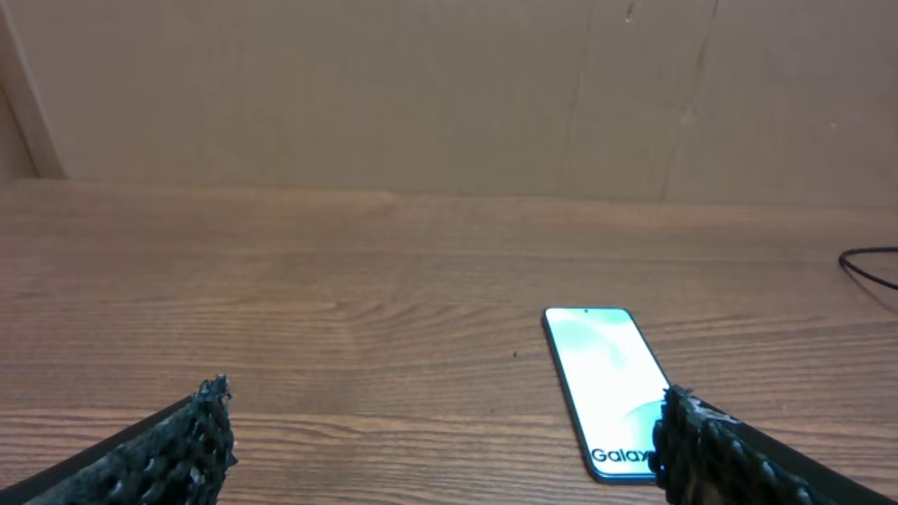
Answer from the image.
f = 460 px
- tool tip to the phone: 26.0 cm.
